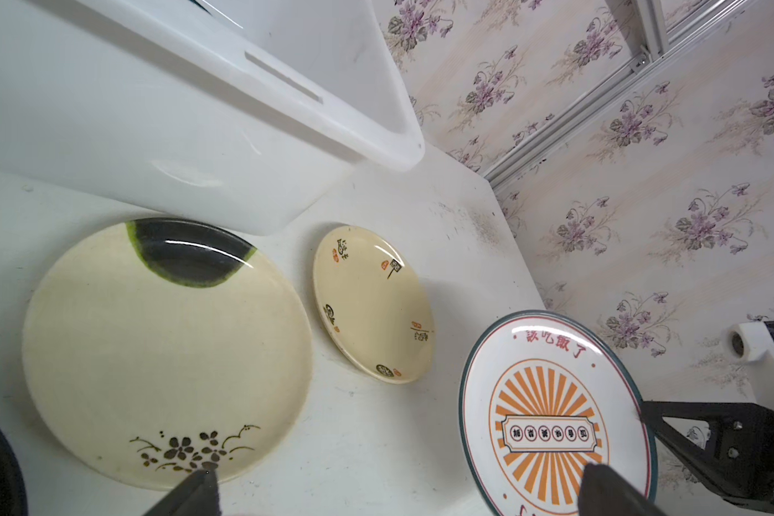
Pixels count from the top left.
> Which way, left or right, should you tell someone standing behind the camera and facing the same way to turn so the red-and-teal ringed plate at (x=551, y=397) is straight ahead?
Right.
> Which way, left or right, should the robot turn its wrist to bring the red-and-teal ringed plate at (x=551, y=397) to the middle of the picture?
Right.
